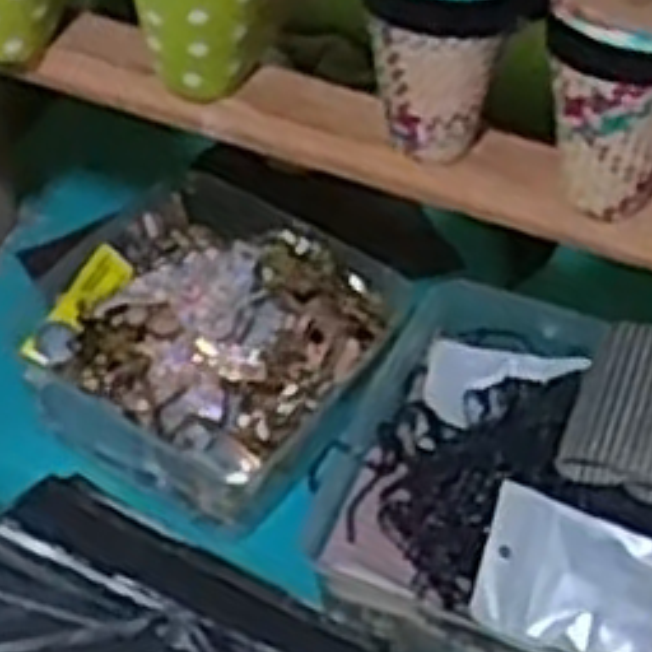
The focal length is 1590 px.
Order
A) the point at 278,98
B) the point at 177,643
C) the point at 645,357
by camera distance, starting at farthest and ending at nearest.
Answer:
the point at 645,357, the point at 278,98, the point at 177,643

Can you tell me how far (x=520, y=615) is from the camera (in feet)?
2.290

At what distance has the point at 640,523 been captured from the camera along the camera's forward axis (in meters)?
0.732

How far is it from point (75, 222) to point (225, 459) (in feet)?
0.705

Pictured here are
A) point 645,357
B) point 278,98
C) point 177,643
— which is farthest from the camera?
point 645,357

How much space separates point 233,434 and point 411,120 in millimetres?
230

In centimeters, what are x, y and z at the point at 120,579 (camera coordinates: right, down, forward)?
(-7.5, 9.3, 60.0)

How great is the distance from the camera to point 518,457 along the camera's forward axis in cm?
76.4

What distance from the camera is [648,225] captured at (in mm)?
601

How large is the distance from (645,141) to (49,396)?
14.53 inches

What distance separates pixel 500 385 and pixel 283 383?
0.373 ft

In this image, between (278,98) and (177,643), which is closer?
(177,643)

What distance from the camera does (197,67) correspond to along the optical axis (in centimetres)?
62.6

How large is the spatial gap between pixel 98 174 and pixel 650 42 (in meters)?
0.488

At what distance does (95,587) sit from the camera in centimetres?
59.6

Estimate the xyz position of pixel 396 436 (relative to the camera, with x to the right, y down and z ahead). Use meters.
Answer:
(0.035, 0.055, 0.796)

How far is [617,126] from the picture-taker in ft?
1.839

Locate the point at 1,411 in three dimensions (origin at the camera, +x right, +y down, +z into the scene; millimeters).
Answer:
(-169, 44, 844)

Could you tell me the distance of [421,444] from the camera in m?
0.794

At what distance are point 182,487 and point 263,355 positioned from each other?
7.5cm

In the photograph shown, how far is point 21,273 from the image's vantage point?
2.963ft

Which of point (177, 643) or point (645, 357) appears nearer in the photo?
point (177, 643)
